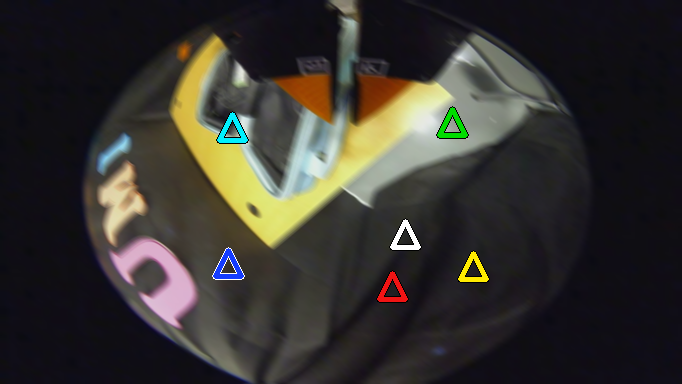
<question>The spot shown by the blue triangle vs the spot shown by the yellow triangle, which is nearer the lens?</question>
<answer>the spot shown by the yellow triangle</answer>
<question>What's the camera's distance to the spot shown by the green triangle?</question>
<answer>742mm</answer>
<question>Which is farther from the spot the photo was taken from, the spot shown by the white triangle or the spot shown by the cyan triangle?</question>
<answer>the spot shown by the white triangle</answer>
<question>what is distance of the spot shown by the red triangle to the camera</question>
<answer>476mm</answer>
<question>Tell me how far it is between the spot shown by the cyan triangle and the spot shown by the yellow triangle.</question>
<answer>717mm</answer>
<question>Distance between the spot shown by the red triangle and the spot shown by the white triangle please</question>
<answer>263mm</answer>
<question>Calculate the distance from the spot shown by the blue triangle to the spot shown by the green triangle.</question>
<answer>1279mm</answer>
